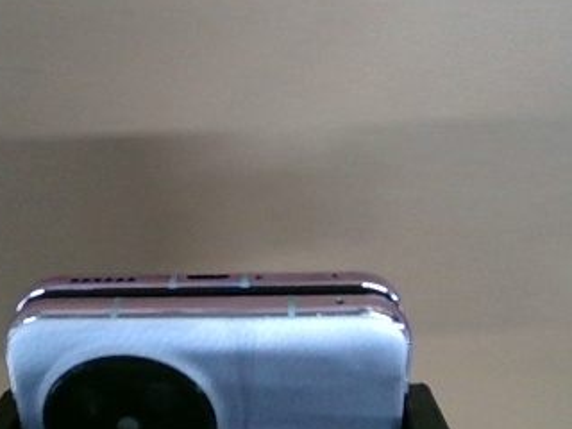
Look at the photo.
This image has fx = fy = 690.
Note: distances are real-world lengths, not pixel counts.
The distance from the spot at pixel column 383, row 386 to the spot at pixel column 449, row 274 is 15.1 cm.
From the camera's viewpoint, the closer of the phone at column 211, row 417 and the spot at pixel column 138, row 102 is the phone at column 211, row 417.
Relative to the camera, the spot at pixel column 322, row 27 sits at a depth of 22.2 cm.
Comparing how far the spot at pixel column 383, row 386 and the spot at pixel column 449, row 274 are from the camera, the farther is the spot at pixel column 449, row 274.
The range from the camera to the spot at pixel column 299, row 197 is 25.4 cm.
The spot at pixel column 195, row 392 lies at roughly 13.0 cm from the camera.
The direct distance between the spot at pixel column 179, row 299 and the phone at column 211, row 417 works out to 2.3 cm.
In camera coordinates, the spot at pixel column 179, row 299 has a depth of 13.2 cm.
